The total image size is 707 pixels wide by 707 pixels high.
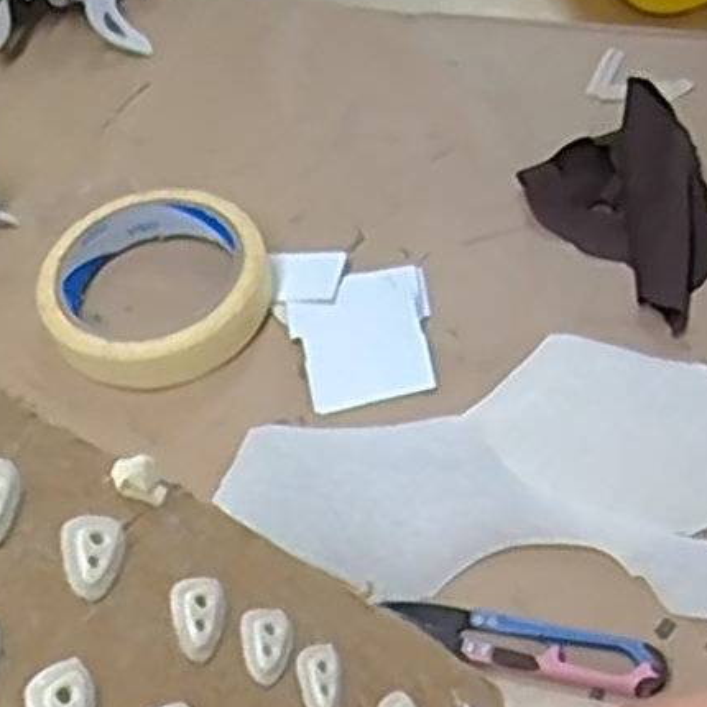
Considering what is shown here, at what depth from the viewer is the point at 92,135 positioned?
58.4cm

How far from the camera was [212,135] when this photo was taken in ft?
1.861

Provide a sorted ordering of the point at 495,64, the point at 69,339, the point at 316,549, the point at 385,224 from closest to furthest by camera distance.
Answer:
the point at 316,549 < the point at 69,339 < the point at 385,224 < the point at 495,64

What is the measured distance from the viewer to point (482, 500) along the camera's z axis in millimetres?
421

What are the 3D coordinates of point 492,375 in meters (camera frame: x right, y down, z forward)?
(0.057, 0.009, 0.463)

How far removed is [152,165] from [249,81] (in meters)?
0.073

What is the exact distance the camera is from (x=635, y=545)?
16.16 inches

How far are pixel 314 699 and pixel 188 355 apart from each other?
20.6 centimetres

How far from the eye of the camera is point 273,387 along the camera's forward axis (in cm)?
47.2

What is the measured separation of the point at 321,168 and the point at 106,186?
0.349 feet

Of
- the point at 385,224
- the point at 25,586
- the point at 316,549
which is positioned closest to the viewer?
the point at 25,586

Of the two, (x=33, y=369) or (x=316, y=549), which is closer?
(x=316, y=549)

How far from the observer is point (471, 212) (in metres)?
0.524

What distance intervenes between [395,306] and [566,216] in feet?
0.310

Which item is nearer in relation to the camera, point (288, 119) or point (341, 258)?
point (341, 258)

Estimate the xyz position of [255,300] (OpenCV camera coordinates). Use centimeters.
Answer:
(-4.3, -2.3, 49.5)

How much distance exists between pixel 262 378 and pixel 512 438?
109 millimetres

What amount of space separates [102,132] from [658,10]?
32.6 centimetres

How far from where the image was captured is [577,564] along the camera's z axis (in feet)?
1.333

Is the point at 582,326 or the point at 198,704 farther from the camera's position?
the point at 582,326

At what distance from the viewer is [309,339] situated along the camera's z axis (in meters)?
0.480

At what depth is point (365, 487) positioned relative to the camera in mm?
426

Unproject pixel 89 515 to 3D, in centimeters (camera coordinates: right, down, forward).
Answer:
(-6.5, 4.0, 28.3)
